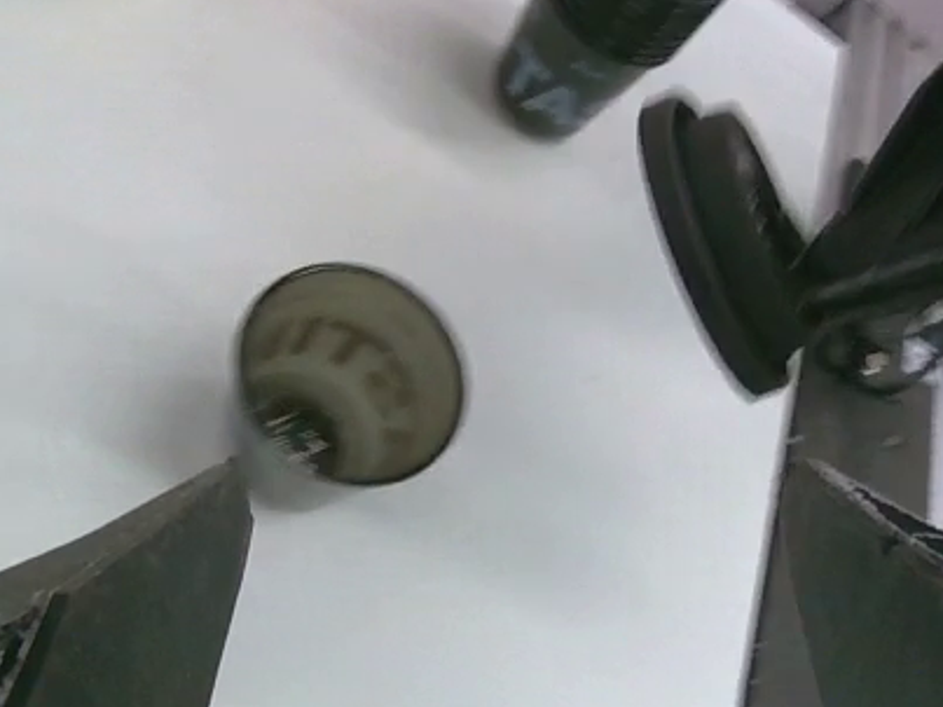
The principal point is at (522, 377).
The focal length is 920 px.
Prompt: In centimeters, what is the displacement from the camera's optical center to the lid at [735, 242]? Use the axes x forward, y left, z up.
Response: (22.5, -5.2, 3.3)

